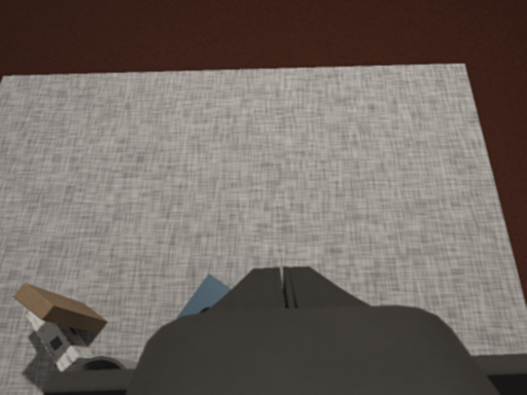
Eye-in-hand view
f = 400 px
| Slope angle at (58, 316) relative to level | 90 deg |
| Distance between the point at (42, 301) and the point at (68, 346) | 8.7cm |
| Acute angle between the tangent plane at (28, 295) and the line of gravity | 89 deg |
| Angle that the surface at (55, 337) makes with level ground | 0 deg |
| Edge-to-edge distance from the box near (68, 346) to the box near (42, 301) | 0.9cm |
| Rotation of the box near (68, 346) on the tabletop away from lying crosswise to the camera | 48 deg |
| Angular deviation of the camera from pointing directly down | 24 deg |
